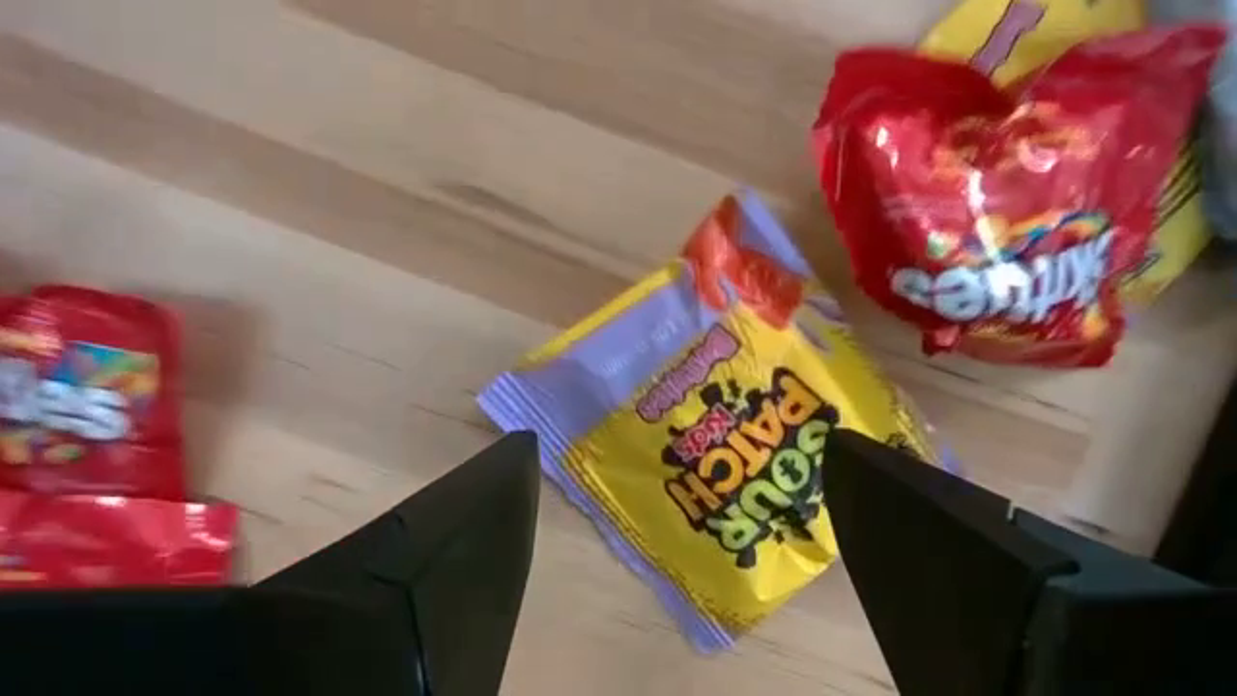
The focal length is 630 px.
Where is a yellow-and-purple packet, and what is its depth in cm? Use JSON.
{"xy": [685, 399], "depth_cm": 13.4}
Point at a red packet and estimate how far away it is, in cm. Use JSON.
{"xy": [994, 184], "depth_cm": 12.1}
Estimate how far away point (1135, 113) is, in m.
0.124
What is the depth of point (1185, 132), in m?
0.129
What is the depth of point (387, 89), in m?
0.134
